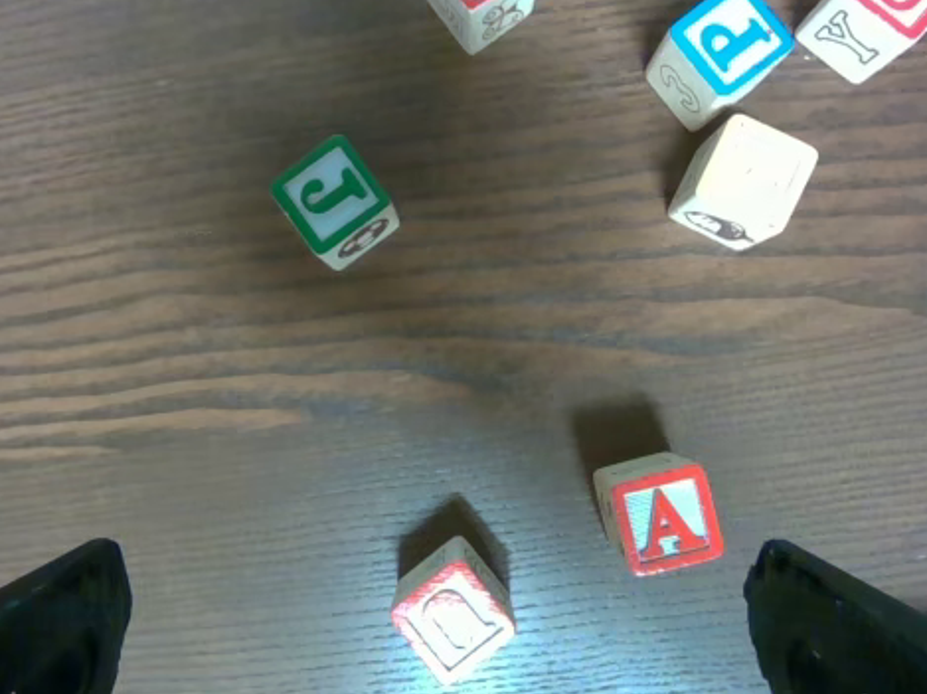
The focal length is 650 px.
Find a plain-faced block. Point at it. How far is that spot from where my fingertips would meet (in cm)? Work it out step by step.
Where the fingertips would meet: at (424, 578), depth ~ 9.5 cm
Plain-faced block: at (750, 173), depth ~ 20.0 cm
Forward = object depth - fingertip depth = 20.0 - 9.5 = 10.5 cm
Right of the fingertips ~ 10.1 cm
Down from the fingertips ~ -9.0 cm
Distance = sqrt(forward**2 + right**2 + down**2) = sqrt(10.5**2 + 10.1**2 + (-9.0)**2) = 17.1 cm
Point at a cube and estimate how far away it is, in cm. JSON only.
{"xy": [728, 42], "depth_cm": 20.2}
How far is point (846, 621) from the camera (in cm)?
7.0
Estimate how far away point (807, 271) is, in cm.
22.8
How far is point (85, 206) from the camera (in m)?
0.24
